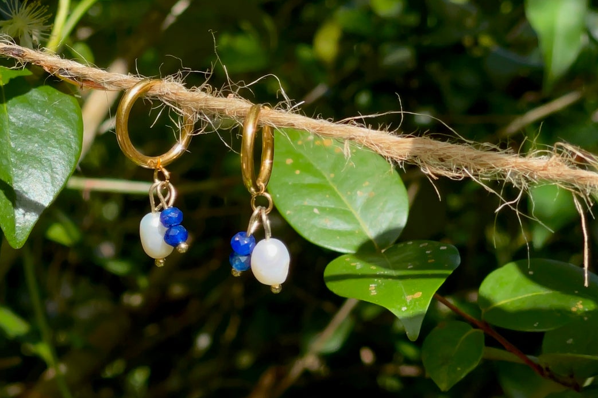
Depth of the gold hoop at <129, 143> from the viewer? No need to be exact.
9 inches
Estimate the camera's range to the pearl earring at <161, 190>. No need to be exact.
9 inches
